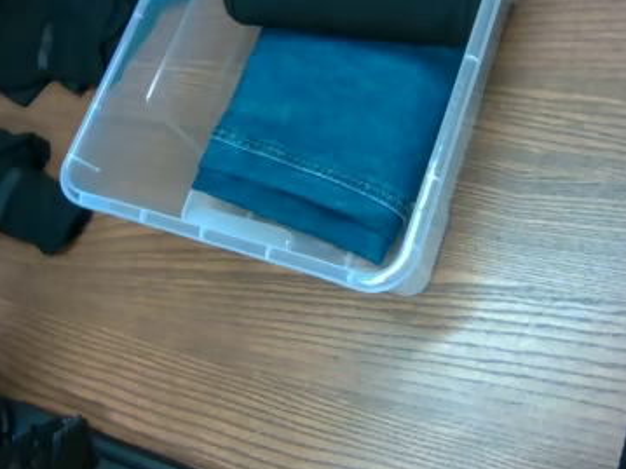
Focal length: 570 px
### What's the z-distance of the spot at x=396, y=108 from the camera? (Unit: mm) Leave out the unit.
431

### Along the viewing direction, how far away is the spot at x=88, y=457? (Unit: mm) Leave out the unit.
97

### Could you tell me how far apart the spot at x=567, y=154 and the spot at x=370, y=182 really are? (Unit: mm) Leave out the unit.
160

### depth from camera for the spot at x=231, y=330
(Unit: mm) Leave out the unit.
494

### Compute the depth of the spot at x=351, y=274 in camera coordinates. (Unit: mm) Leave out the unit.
330

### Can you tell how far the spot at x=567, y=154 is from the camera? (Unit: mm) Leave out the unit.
432

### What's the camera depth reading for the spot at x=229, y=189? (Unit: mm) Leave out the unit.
476

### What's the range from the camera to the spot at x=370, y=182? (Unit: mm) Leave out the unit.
422

